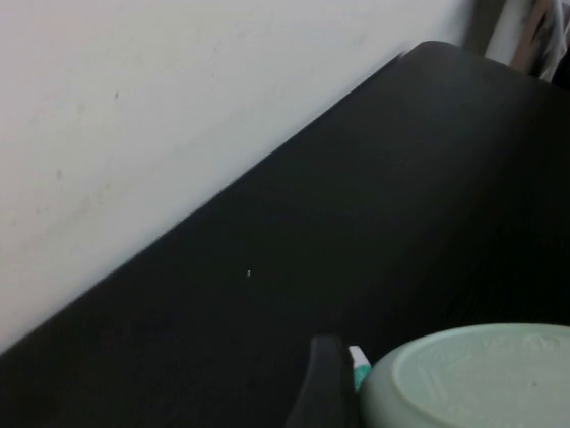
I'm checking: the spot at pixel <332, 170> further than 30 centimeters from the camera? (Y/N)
Y
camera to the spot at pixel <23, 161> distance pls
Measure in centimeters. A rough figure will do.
Somewhere near 32 centimeters.
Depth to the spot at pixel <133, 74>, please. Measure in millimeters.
It's roughly 360 millimeters from the lens.
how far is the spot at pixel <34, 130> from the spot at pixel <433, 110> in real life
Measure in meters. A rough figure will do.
Best guess: 0.41 meters.
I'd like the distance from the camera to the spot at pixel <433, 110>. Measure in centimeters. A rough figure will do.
The depth is 61 centimeters.
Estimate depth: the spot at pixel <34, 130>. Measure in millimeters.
Looks like 318 millimeters.
